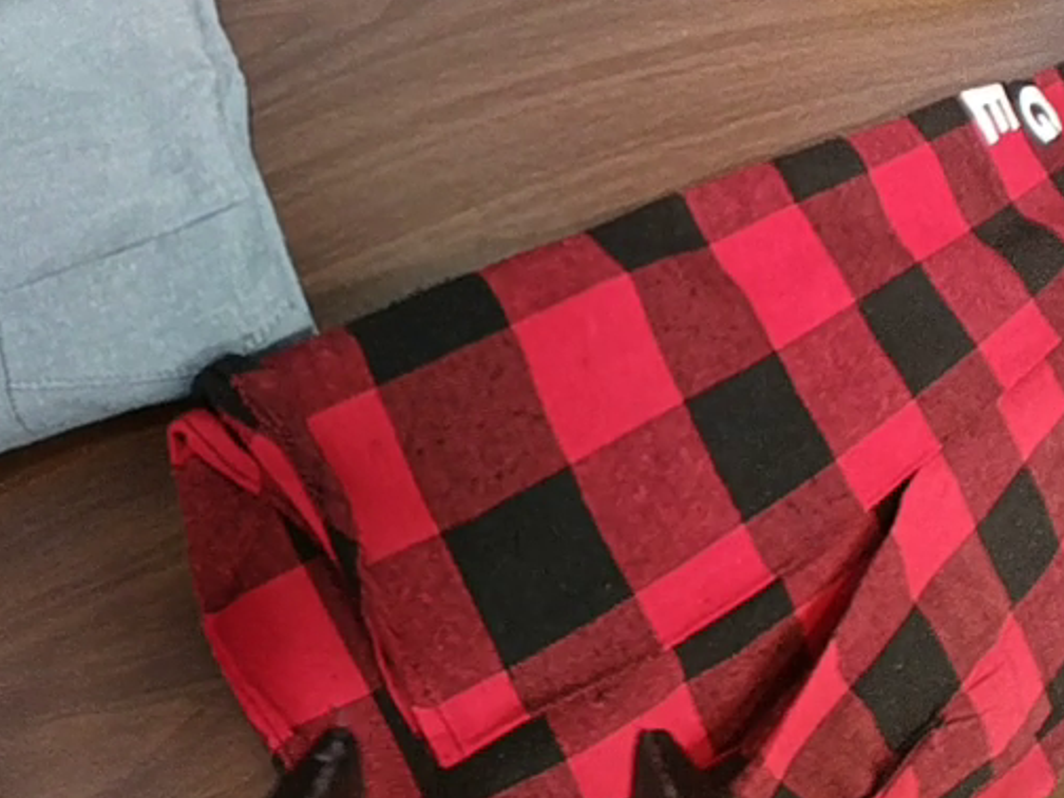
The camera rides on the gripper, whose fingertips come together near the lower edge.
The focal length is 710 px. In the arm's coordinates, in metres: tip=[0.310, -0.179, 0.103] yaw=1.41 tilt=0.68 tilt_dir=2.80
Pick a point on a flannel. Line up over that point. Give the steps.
Flannel: pixel (758, 469)
Where the gripper would land: (452, 682)
Offset right in the picture ≈ 0.088 m
Offset up in the picture ≈ 0.055 m
Picture right, in the arm's axes = (cos(yaw), sin(yaw)) = (cos(1.41), sin(1.41)) = (0.160, 0.987)
Picture up, in the arm's axes = (-sin(yaw), cos(yaw)) = (-0.987, 0.160)
Move = offset right * picture right + offset up * picture up = 0.088 * (0.160, 0.987) + 0.055 * (-0.987, 0.160) = (-0.040, 0.096) m
New position = tip + move = (0.310, -0.179) + (-0.040, 0.096) = (0.270, -0.083) m
Distance to move = sqrt((-0.040)^2 + 0.096^2) = 0.104 m
Already lined up (within 0.02 m)? 0.104 >= 0.02, so no
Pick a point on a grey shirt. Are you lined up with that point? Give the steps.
Grey shirt: pixel (36, 226)
Where the gripper would land: (452, 682)
Offset right in the picture ≈ -0.111 m
Offset up in the picture ≈ 0.107 m
Picture right, in the arm's axes = (cos(yaw), sin(yaw)) = (cos(1.41), sin(1.41)) = (0.160, 0.987)
Picture up, in the arm's axes = (-sin(yaw), cos(yaw)) = (-0.987, 0.160)
Move = offset right * picture right + offset up * picture up = -0.111 * (0.160, 0.987) + 0.107 * (-0.987, 0.160) = (-0.123, -0.092) m
New position = tip + move = (0.310, -0.179) + (-0.123, -0.092) = (0.187, -0.271) m
Distance to move = sqrt((-0.123)^2 + (-0.092)^2) = 0.154 m
Lined up (within 0.02 m)? 0.154 >= 0.02, so no
